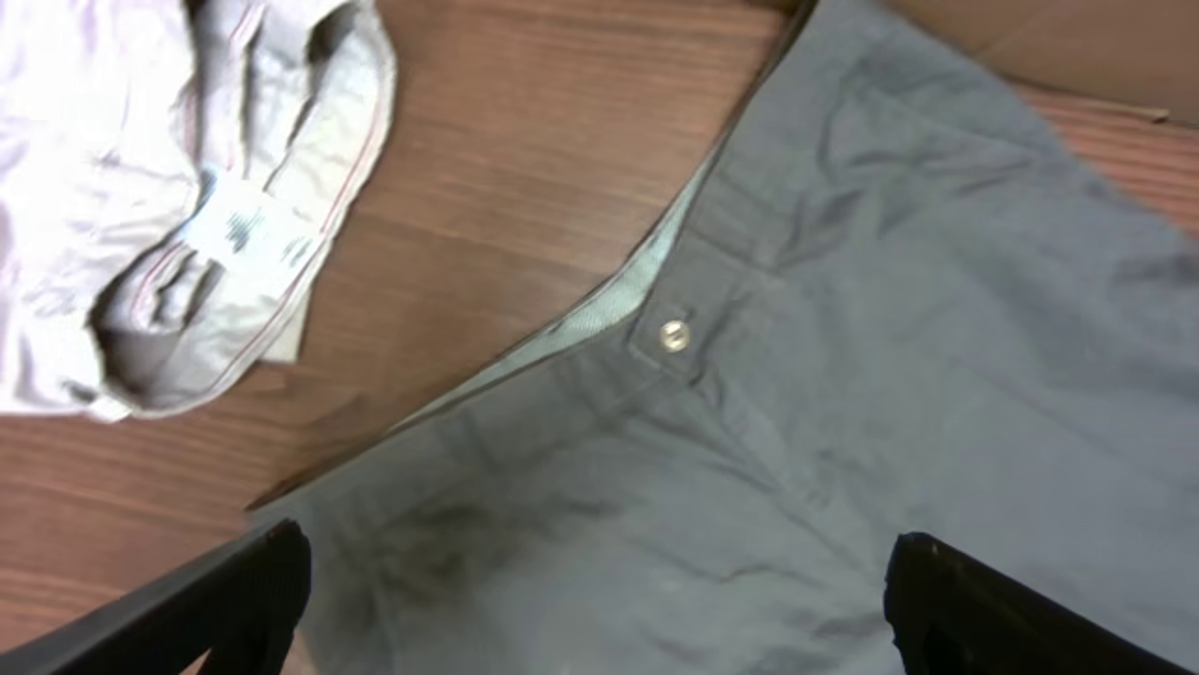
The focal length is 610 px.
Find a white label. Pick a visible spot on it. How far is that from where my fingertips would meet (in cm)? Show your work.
Where the fingertips would meet: at (595, 555), depth ≈ 9.5 cm
White label: at (244, 227), depth ≈ 28.1 cm
Forward = object depth − fingertip depth = 28.1 − 9.5 = 18.6 cm
Right of the fingertips ≈ -16.5 cm
Down from the fingertips ≈ -8.6 cm
Distance = √(forward² + right² + down²) = √(18.6² + (-16.5)² + (-8.6)²) = 26.3 cm
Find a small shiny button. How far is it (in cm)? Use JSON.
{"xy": [677, 330], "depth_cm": 32.6}
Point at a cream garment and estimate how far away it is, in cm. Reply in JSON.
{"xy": [197, 120], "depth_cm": 26.8}
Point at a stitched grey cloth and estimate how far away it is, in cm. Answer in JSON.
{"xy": [630, 516], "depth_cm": 32.2}
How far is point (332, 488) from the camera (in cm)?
30.9
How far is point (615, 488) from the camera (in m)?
0.32
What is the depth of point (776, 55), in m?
0.33
